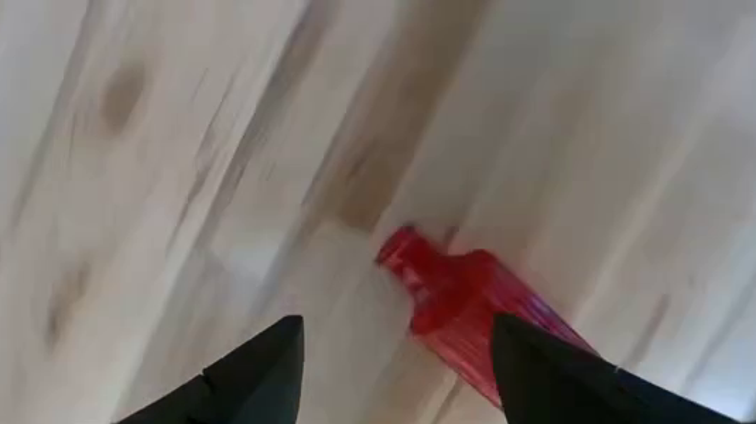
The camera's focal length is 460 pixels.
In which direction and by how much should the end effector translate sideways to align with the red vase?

Roughly 5.2 cm to the right.

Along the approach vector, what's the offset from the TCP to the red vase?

12.1 cm in the pointing direction.

